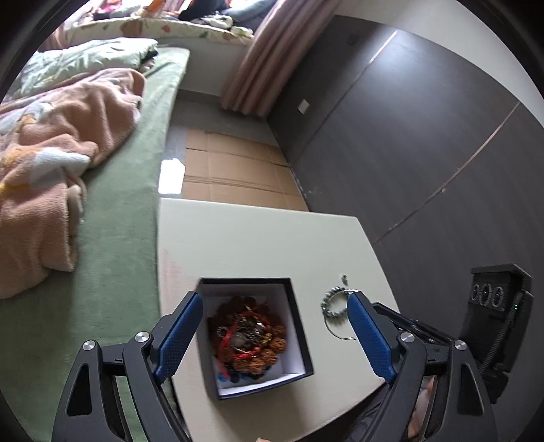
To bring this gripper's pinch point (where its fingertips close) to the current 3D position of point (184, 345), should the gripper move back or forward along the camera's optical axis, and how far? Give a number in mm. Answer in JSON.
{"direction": "back", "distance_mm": 49}

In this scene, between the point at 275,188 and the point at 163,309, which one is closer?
the point at 163,309

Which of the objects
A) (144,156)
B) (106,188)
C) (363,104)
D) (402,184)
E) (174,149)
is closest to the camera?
(106,188)

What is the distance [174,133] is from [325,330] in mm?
1265

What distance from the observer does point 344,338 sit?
0.955 feet

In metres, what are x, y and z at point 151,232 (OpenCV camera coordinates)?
(-0.162, -0.005, 0.244)

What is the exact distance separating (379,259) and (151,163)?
0.849 metres

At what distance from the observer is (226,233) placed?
0.301 meters

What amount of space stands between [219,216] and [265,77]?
1.438 meters

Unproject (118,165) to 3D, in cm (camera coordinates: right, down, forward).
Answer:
(-25.8, -11.8, 26.3)

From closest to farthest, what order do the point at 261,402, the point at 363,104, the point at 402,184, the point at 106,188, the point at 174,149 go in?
the point at 261,402 < the point at 106,188 < the point at 402,184 < the point at 363,104 < the point at 174,149

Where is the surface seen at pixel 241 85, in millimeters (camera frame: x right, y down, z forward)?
(-234, -1106, 1237)

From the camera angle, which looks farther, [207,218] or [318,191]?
[318,191]

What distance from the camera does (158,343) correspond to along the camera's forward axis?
66 mm

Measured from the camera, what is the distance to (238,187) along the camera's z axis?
1.035 m

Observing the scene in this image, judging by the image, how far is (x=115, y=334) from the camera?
0.513 ft

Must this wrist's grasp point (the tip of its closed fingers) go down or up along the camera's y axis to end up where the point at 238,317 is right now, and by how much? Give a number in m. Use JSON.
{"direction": "down", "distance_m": 0.052}

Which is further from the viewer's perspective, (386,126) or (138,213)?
(386,126)

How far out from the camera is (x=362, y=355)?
11.23 inches

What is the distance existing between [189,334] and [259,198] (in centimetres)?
100.4

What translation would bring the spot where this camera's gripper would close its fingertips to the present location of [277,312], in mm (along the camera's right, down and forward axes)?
(5, 56, 108)

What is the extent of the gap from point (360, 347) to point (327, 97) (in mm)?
1287

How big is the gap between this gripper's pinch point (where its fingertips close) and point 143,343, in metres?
0.085

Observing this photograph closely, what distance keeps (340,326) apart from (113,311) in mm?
319

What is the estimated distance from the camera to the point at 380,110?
0.751m

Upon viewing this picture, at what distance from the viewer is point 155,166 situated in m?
0.313

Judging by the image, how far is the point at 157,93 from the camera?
43.1 centimetres
